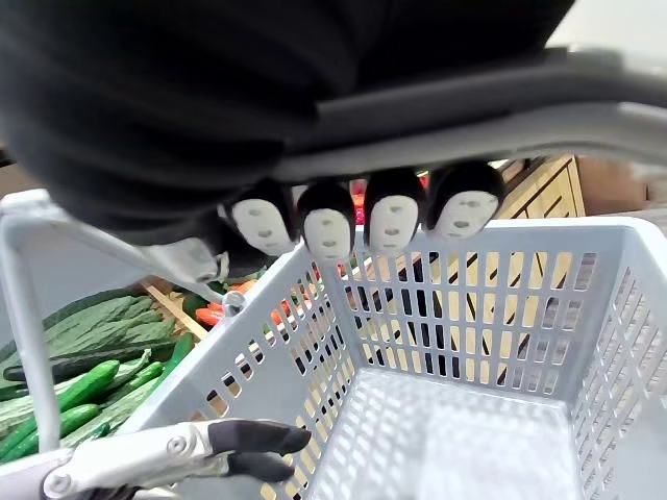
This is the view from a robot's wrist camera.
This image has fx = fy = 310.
Comparing the spot at (315, 419) and the spot at (252, 196), the more distant object is the spot at (315, 419).
The z-distance from the camera to the spot at (205, 206) is 2.6 inches.
The spot at (252, 196) and the spot at (315, 419) are 11.2 inches apart.
